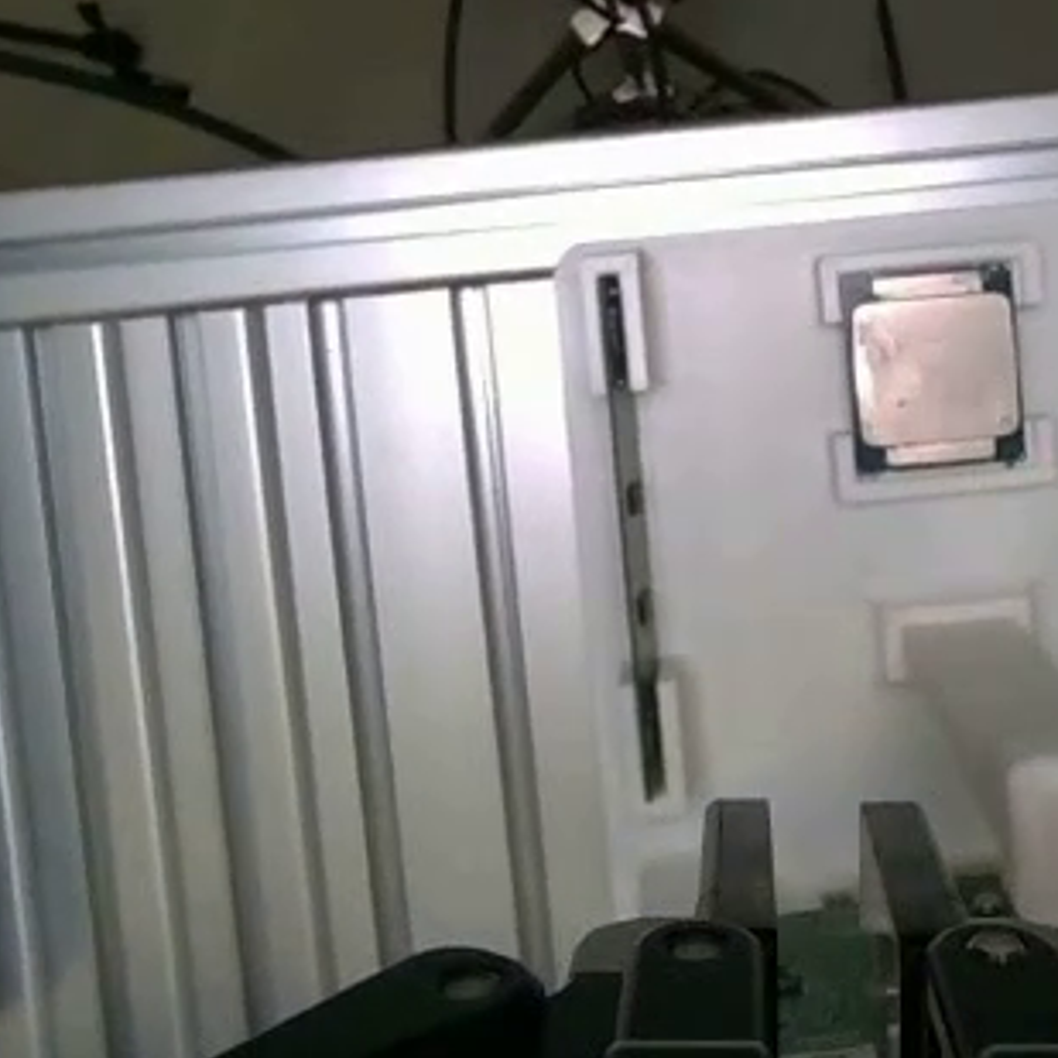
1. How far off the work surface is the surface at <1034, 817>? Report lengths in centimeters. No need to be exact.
15
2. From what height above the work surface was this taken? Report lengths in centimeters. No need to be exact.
37
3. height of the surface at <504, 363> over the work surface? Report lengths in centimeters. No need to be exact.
0
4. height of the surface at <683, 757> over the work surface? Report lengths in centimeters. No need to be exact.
3
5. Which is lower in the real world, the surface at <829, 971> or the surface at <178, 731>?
surface at <178, 731>
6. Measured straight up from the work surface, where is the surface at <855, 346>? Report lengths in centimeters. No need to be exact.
2
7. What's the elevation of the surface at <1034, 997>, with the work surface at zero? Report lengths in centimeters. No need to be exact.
27
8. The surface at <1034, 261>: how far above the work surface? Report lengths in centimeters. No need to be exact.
2
